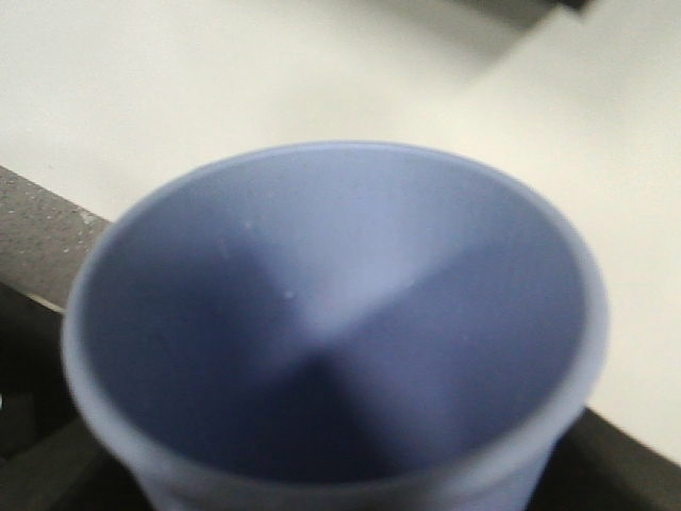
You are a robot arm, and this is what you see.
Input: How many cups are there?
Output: There is one cup.
Input: So how far away from us is the light-blue cup at pixel <341, 341> in this picture in cm? Answer in JSON.
Output: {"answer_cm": 14.0}
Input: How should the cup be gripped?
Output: Hold it gently by its outer sides so that it isn't squeezed out of shape.
Input: What's the camera depth reading for the spot at pixel <233, 394> in cm? Answer in JSON.
Output: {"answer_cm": 12.7}
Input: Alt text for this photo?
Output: Close-up looking into a blue cup
Input: Camera distance of the spot at pixel <150, 258> in cm? Answer in JSON.
Output: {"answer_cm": 10.6}
